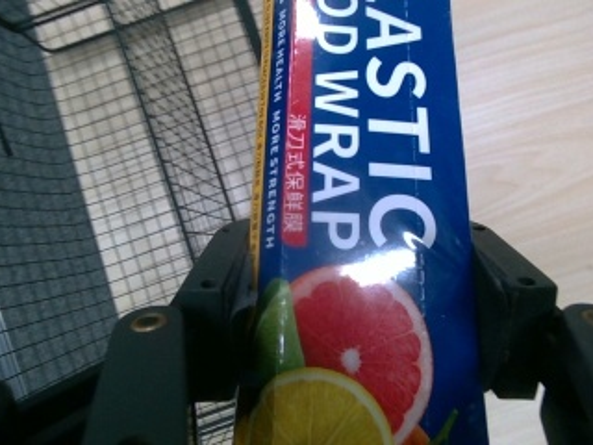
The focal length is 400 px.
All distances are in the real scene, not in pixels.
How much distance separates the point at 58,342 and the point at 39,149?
1.666 ft

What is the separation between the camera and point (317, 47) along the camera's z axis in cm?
9.6

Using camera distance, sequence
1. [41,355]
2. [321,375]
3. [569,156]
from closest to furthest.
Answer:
1. [321,375]
2. [569,156]
3. [41,355]

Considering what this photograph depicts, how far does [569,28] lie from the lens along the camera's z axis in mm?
348

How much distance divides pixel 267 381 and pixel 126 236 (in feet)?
1.073

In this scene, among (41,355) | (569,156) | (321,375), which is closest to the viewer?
(321,375)

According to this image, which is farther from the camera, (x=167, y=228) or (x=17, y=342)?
(x=17, y=342)

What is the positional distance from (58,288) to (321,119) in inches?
46.29

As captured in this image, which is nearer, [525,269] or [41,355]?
[525,269]

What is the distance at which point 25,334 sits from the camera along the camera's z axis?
1.058m

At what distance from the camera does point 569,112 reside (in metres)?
0.345

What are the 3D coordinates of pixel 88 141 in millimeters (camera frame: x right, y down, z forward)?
(-190, -74, 373)

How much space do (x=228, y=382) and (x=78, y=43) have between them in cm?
40.3

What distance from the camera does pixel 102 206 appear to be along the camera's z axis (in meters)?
0.369

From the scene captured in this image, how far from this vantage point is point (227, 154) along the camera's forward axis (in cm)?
36.2

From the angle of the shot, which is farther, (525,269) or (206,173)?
(206,173)

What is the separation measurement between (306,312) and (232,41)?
346 millimetres

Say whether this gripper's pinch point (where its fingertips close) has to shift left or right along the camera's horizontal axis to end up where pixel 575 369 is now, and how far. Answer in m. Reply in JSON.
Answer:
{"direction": "right", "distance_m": 0.029}

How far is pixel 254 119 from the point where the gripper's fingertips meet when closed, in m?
0.272

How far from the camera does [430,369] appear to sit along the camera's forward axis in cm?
7.7

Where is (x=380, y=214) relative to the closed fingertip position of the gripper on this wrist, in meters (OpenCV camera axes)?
(0.004, -0.009, -0.028)

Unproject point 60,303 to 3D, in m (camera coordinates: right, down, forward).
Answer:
(-0.614, 0.210, 1.064)

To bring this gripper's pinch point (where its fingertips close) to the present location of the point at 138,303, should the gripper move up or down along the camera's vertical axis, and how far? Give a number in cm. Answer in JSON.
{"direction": "down", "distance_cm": 6.5}

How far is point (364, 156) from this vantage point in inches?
3.48

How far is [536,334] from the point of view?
7.3cm

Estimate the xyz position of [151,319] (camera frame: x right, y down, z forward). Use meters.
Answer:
(-0.025, 0.017, 0.071)

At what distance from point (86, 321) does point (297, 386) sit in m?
1.152
